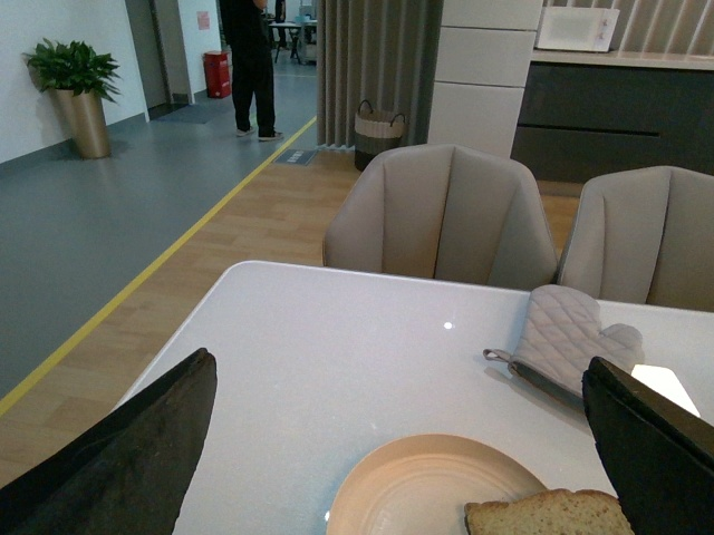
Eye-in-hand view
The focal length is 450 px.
### What is the current distance between the fingertips and the bread at (561, 512)? I need it in mm. Roughly is fine. Spell it out.
three hundred seventy-one millimetres

